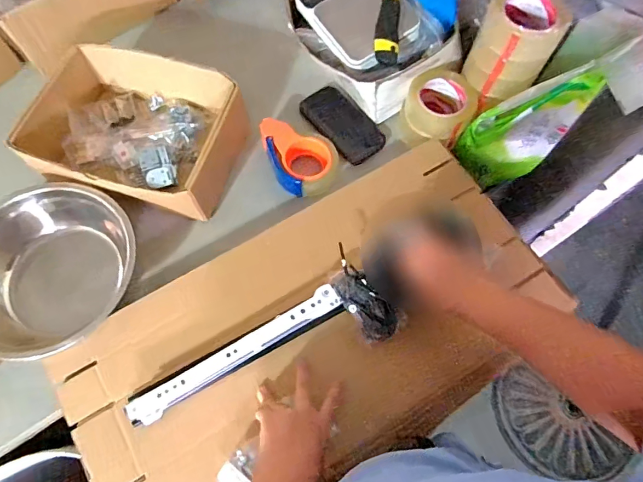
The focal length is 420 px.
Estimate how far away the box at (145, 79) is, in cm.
69.8
